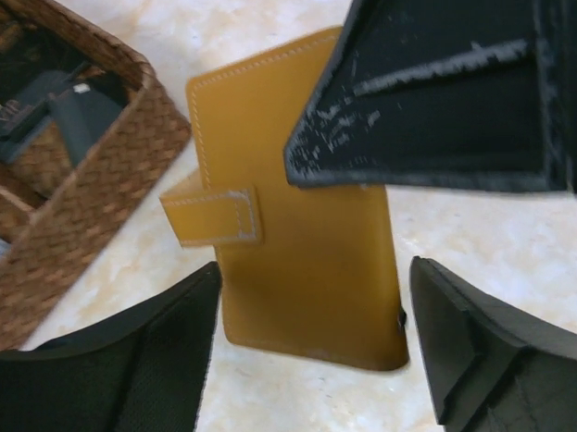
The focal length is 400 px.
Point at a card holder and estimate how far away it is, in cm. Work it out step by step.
Position in the image: (302, 240)
Edges: (236, 63), (318, 359)
Apparent size = sqrt((318 - 236)**2 + (359 - 63)**2) = 307 px
Actual size ~ 10.4 cm
Depth = focal length * actual size / apparent size = 400 * 10.4 / 307 = 13.6 cm
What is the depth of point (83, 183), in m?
0.23
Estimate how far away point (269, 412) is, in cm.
26.8
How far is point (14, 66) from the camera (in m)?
0.31
